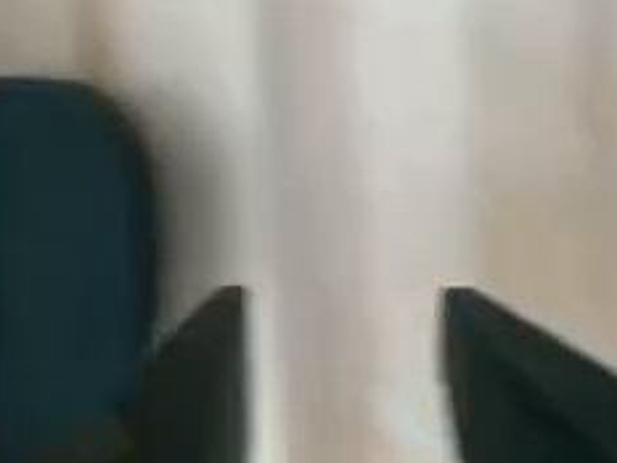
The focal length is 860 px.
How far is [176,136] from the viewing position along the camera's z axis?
20.3 cm

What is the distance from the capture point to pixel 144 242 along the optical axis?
199 millimetres

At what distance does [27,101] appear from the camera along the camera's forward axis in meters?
0.187

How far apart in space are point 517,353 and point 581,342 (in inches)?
3.80

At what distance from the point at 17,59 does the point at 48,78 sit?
0.036 feet

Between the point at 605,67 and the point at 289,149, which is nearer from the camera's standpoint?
the point at 605,67

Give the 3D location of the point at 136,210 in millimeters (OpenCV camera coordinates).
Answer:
(-40, -5, 196)

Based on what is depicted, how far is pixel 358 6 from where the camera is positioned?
0.184 metres

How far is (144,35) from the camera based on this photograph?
20.3 centimetres

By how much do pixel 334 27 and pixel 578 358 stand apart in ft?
0.387

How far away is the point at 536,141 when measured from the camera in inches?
6.85

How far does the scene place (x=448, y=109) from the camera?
7.06 inches

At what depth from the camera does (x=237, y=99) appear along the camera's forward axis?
0.196 metres

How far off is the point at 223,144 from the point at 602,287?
8.7 cm

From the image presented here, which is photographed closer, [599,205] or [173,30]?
[599,205]

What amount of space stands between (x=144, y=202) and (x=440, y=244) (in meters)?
0.069

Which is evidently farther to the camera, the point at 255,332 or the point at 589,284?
the point at 255,332

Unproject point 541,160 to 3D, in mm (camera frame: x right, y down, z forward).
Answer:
(47, -15, 174)

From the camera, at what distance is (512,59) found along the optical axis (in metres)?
0.174

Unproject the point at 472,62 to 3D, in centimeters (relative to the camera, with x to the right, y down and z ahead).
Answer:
(3.4, -3.5, 17.7)
